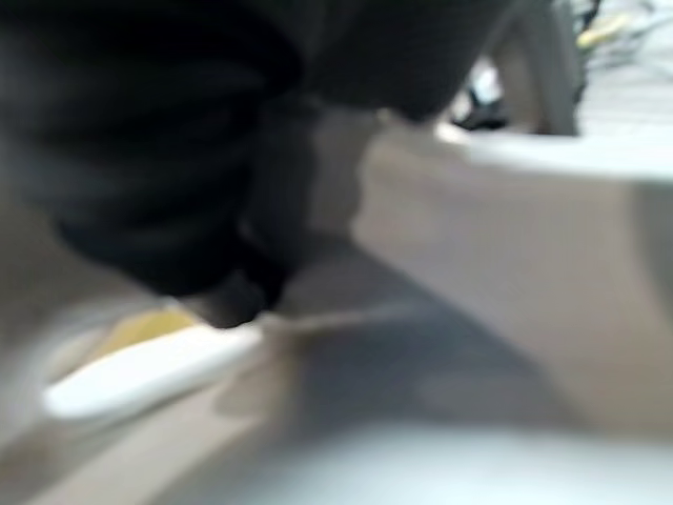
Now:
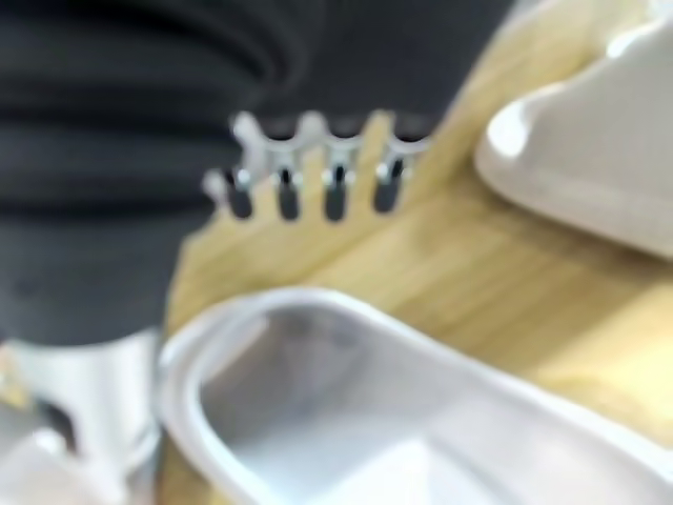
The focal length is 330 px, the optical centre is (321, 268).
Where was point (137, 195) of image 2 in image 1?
on the gripper
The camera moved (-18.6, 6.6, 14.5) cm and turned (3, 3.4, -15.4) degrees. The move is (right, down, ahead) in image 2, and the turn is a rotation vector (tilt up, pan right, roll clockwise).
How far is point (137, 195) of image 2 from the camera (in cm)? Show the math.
In image 1: it moves with the camera, so can't triangulate
Depth by eye ~ 5.8 cm
